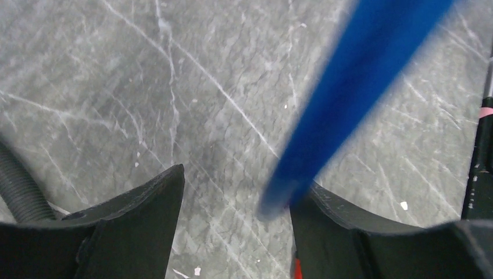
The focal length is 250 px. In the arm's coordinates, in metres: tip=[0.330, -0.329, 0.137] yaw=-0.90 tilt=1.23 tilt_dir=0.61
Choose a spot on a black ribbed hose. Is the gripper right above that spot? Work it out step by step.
Black ribbed hose: at (21, 194)
Going straight down, the gripper lands at: (222, 195)
Offset right in the image: about -0.180 m
Offset up in the image: about -0.006 m
Image right, in the arm's axes = (cos(yaw), sin(yaw)) = (cos(-0.90), sin(-0.90)) = (0.622, -0.783)
Image up, in the arm's axes = (-sin(yaw), cos(yaw)) = (0.783, 0.622)
Move = offset right * image right + offset up * image up = -0.180 * (0.622, -0.783) + (-0.006) * (0.783, 0.622) = (-0.117, 0.137) m
New position = tip + move = (0.330, -0.329) + (-0.117, 0.137) = (0.213, -0.192) m
Length of the move = sqrt((-0.117)^2 + 0.137^2) = 0.180 m
Lined up (within 0.02 m)? 0.180 >= 0.02, so no
